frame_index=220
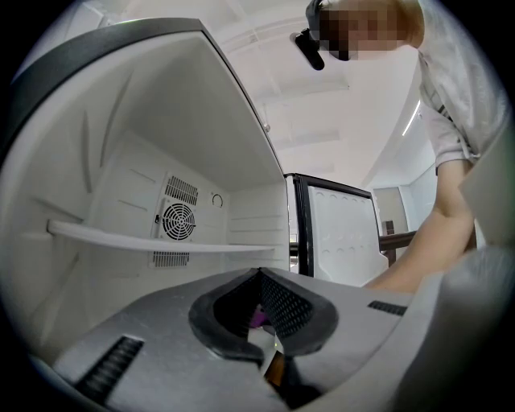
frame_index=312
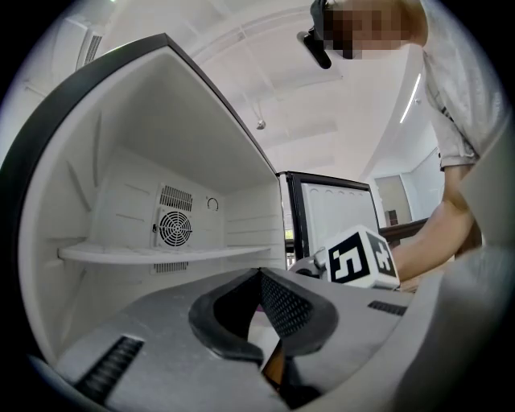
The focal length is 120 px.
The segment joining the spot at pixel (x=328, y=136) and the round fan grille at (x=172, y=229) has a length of 3.177 m.
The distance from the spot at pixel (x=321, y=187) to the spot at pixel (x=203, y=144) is 0.356 m.
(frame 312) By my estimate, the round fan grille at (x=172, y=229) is 0.239 m from the camera.
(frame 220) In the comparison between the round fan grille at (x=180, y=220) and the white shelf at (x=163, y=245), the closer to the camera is the white shelf.
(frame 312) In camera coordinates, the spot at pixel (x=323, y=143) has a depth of 2.452 m.
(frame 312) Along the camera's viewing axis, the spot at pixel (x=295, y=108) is 1.799 m out.
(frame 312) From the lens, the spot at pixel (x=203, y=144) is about 0.204 m away.
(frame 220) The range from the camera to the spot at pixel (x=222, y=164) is 0.283 m.
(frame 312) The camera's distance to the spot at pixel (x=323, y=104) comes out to 1.655 m.
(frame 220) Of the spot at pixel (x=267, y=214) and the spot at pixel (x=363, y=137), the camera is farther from the spot at pixel (x=363, y=137).
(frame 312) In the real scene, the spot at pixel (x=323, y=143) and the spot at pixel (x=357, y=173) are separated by 1.132 m, point to point.
